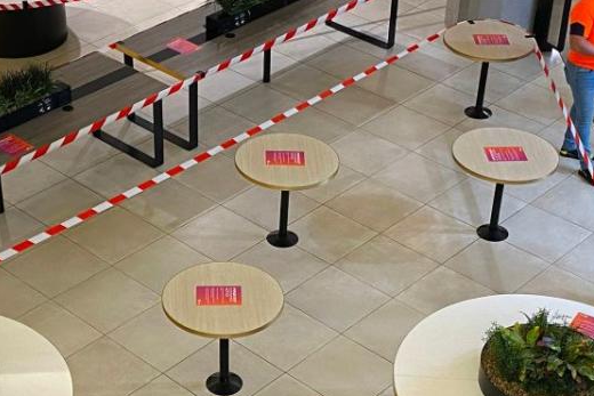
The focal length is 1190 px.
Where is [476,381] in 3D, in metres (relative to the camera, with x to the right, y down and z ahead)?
(0.96, 0.98, 6.37)

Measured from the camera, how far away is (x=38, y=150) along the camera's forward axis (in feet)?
27.8

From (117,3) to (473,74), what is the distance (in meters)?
3.74

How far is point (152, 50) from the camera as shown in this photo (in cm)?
978

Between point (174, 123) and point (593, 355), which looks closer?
point (593, 355)

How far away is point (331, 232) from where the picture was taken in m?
8.96

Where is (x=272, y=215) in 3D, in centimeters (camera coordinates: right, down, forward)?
(-19, 13, 910)

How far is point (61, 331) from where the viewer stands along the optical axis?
7.87m

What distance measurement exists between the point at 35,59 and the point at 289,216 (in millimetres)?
3472

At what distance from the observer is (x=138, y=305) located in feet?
26.7

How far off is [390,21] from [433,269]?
3829 millimetres

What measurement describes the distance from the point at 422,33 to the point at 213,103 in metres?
2.55

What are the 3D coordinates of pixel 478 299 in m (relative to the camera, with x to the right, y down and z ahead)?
(1.04, 0.59, 6.91)

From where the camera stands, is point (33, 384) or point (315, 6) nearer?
point (33, 384)

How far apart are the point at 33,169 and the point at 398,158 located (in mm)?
2988

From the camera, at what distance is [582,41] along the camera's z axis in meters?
9.27

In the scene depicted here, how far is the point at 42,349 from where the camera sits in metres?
6.46

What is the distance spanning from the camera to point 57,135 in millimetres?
8631

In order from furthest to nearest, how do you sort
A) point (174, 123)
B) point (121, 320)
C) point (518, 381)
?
point (174, 123), point (121, 320), point (518, 381)

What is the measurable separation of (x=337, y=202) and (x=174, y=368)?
2.27m

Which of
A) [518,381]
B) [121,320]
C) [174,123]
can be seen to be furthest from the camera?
[174,123]

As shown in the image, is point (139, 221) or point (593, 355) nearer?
point (593, 355)

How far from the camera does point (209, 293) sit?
22.9ft
